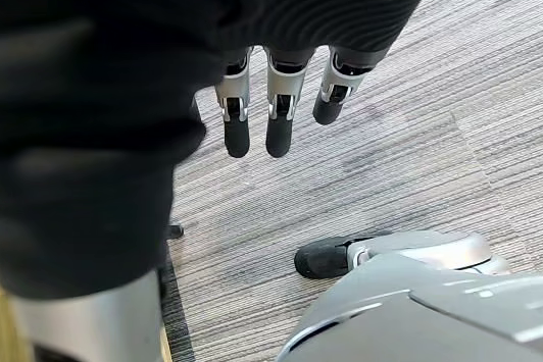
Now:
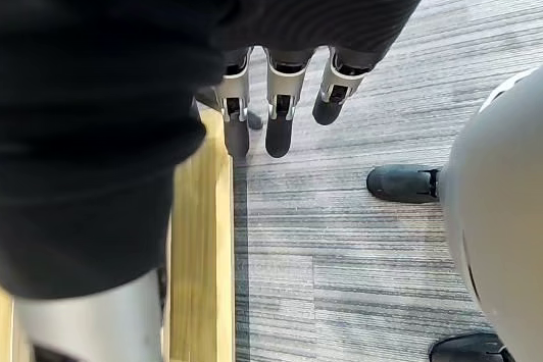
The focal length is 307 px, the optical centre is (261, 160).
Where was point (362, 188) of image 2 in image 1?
[294, 271]
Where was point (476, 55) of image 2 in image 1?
[350, 127]
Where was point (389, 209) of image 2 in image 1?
[323, 287]
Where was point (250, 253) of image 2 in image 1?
out of view
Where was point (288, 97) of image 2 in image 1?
on the gripper
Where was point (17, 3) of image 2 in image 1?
on the gripper
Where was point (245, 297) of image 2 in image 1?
out of view
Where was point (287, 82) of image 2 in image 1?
on the gripper
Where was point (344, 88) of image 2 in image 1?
on the gripper
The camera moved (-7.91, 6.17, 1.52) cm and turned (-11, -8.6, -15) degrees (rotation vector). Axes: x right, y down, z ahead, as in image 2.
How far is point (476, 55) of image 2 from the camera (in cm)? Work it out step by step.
Same point in image 1: (350, 127)
Lens distortion: small
Without the rotation = (350, 127) rotated by (11, 8.6, 15) degrees = (421, 95)
Disparity in x = 421 - 476 = -55 px
Pixels from centre = 421 - 261 = 160 px
Depth = (focal length * move right - pixels from centre * move ahead) / disparity = (307 * (-7.91) - 160 * 1.52) / (-55) = (-2428.37 - 243.2) / (-55) = -2671.57 / (-55) = 48.6 cm
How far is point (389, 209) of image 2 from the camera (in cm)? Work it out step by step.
Same point in image 1: (323, 287)
Lens distortion: small
Without the rotation = (323, 287) rotated by (11, 8.6, 15) degrees = (340, 243)
Disparity in x = 340 - 389 = -49 px
Pixels from centre = 340 - 261 = 79 px
Depth = (focal length * move right - pixels from centre * move ahead) / disparity = (307 * (-7.91) - 79 * 1.52) / (-49) = (-2428.37 - 120.08) / (-49) = -2548.45 / (-49) = 52.0 cm
